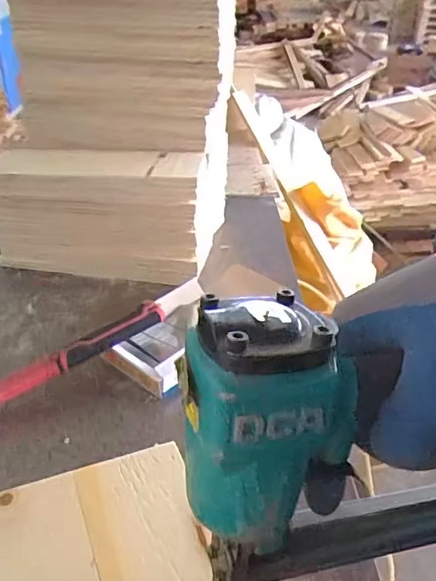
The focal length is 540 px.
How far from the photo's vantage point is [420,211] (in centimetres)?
245.2

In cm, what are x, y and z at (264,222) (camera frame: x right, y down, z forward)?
(9.5, -14.1, 111.1)

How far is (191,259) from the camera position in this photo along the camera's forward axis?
2.900 feet

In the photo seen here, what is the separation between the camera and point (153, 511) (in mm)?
335

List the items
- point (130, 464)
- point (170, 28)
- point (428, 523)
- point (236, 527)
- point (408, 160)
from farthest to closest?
point (408, 160) > point (170, 28) > point (130, 464) > point (428, 523) > point (236, 527)

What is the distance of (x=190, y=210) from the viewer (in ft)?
2.763

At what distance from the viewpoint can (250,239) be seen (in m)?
1.049

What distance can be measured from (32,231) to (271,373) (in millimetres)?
797

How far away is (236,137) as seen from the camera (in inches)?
59.19

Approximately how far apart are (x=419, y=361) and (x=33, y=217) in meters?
0.780

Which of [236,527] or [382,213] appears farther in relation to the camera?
[382,213]

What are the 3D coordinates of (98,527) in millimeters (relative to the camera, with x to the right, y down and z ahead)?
(-71, 141, 326)

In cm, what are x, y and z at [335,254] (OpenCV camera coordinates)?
(37.1, -11.6, 171.5)

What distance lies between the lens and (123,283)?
3.015ft

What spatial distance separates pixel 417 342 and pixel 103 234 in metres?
0.705

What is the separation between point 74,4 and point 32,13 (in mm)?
84

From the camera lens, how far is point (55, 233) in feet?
3.003

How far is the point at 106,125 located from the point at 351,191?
1622 millimetres

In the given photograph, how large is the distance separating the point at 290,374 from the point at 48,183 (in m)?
0.747

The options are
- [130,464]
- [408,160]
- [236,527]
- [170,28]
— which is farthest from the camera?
[408,160]

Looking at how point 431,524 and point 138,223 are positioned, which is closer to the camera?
point 431,524

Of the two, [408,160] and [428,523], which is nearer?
[428,523]

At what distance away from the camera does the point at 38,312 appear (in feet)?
2.795
